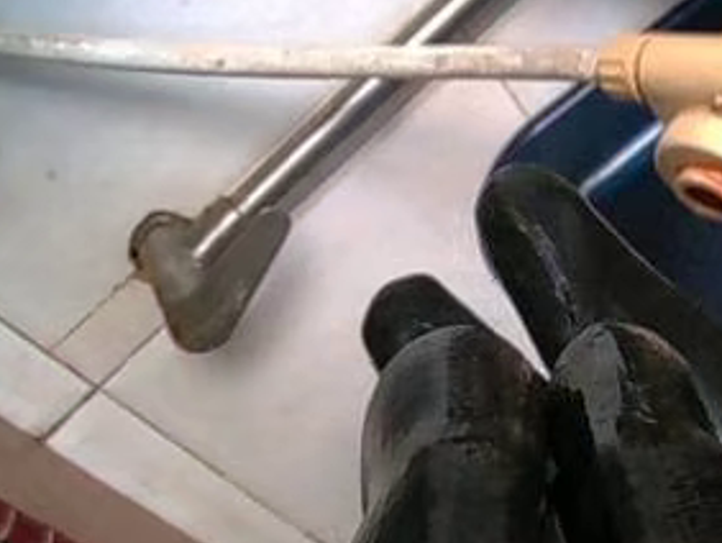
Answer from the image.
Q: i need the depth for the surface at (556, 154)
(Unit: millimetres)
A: 496 millimetres.
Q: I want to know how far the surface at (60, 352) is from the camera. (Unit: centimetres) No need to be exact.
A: 48 centimetres.
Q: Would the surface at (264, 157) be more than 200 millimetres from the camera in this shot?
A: Yes.
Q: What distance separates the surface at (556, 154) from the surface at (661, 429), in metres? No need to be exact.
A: 0.43 metres.
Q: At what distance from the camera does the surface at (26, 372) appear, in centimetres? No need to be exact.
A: 48 centimetres.
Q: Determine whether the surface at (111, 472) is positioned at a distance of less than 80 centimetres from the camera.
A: Yes.
